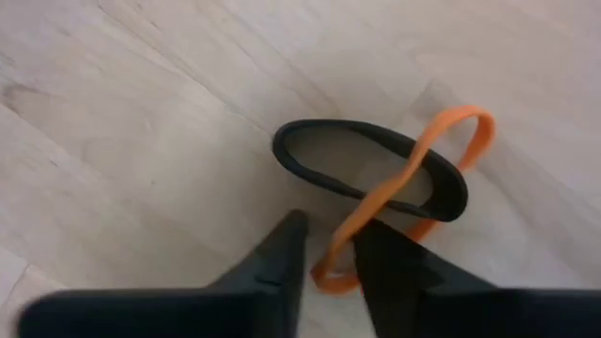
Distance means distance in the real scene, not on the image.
straight-line distance the spot at (552,174) to the spot at (298,45): 94 millimeters
distance from camera to the spot at (552,174): 101 millimeters
range to the spot at (365,187): 104 millimeters
the spot at (125,210) depth (from camera): 109 millimeters
depth of the spot at (256,24): 98 millimeters
the spot at (13,40) → the spot at (256,24) length: 80 millimeters
